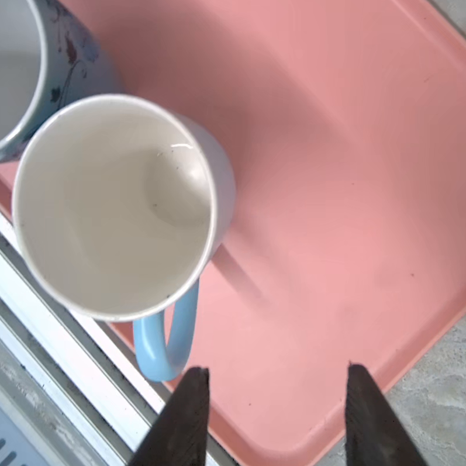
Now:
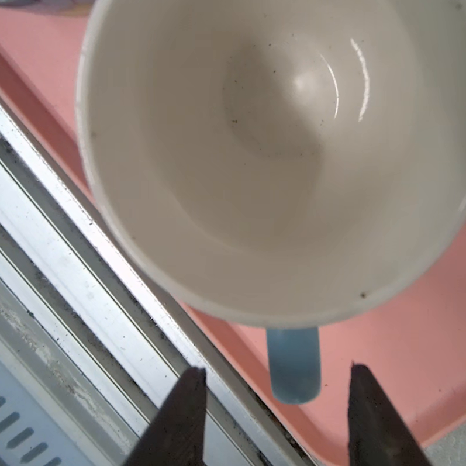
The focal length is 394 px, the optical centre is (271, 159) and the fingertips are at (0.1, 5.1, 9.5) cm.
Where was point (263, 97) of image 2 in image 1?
[172, 186]
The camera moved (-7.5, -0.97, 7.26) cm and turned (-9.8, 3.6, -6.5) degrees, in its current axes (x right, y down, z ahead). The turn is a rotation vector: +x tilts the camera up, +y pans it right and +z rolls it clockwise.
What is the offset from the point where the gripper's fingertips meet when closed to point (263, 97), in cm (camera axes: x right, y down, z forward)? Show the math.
In image 1: (172, 186)
Lens distortion: small
Corrected for the turn = (172, 186) rotated by (9.8, -3.6, 6.5) degrees = (146, 105)
Disparity in x = 146 - 263 = -117 px
Pixels from centre = 146 - 271 = -125 px
Depth = (focal length × move right - pixels from centre × move ahead) / disparity = (394 × (-7.5) - (-125) × 7.26) / (-117) = (-2955 - (-907.5)) / (-117) = -2047.5 / (-117) = 17.5 cm
Right of the camera ≈ -0.3 cm
Down from the camera ≈ -2.6 cm
Offset = (right, down, depth) - fingertips = (-0.3, -2.6, 17.5) - (0.1, 5.1, 9.5) = (-0.4, -7.7, 8.0) cm
If I closed now, would that point be between the fingertips? no
